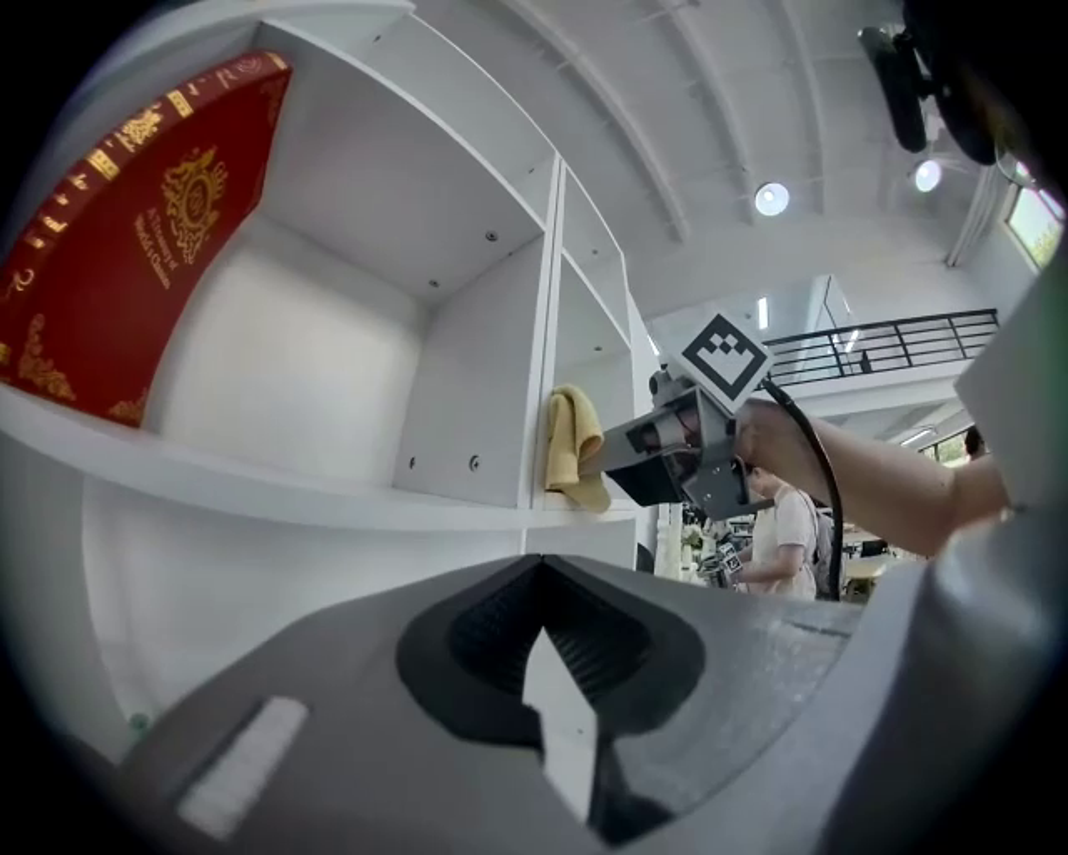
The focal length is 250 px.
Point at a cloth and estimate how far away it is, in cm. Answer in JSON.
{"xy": [576, 445], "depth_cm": 18.2}
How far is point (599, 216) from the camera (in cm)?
44.9
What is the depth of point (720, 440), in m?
0.152
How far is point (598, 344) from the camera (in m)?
0.459
